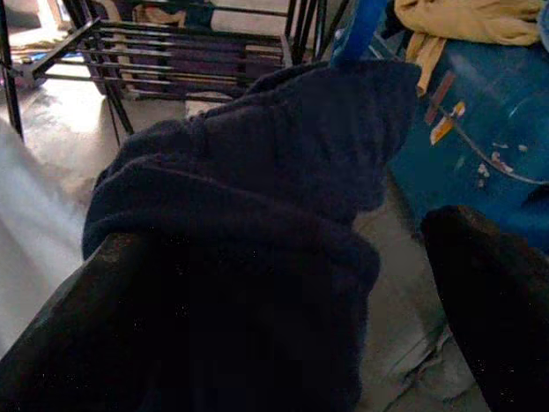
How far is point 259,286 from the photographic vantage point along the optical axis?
8.3cm

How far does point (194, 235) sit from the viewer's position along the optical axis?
78 millimetres

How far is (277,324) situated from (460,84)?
17.91 inches

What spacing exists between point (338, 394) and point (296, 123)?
2.87 inches

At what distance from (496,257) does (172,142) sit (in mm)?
78

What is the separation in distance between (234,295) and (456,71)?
0.472 meters

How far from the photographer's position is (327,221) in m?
0.094

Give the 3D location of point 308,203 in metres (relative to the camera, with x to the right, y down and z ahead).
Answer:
(0.010, -0.001, 0.104)

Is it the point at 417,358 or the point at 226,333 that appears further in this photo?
the point at 417,358

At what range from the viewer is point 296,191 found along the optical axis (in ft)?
0.338

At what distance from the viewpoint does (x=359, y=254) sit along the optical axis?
0.306ft

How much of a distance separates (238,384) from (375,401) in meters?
0.592

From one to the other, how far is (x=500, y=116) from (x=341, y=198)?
1.174ft

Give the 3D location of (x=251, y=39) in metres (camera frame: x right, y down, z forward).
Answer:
(-0.052, -0.380, 0.801)

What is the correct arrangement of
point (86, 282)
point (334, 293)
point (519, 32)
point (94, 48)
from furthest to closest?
point (94, 48), point (519, 32), point (334, 293), point (86, 282)

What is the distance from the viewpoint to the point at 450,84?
0.449 metres

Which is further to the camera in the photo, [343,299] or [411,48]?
[411,48]

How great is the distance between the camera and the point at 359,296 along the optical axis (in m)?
0.092

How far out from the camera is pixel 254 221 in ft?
0.267

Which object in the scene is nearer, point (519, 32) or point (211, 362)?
point (211, 362)

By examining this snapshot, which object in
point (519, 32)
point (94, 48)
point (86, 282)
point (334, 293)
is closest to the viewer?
point (86, 282)

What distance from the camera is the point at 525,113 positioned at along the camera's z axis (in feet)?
1.179

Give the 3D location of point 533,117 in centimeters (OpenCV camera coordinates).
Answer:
(26.1, -8.9, 35.4)
